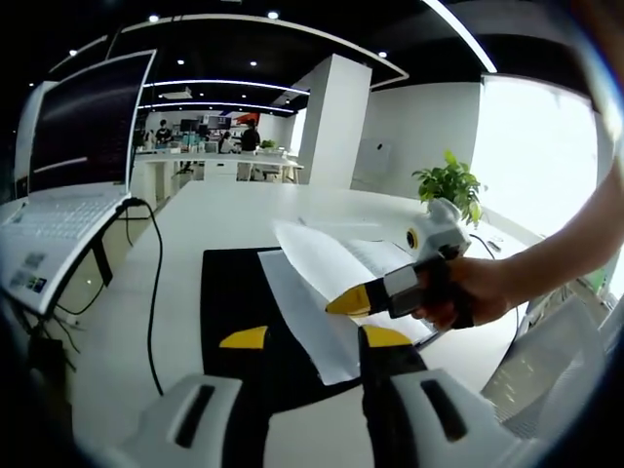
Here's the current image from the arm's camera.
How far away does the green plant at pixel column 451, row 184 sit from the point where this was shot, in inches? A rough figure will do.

31 in

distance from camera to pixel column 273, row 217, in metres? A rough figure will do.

0.61 m

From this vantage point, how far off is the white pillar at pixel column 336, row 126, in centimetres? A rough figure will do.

272 cm

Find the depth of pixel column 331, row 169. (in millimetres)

3005 mm

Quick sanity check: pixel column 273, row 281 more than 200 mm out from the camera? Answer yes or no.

yes

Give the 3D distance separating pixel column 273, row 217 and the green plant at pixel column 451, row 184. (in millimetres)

810 mm

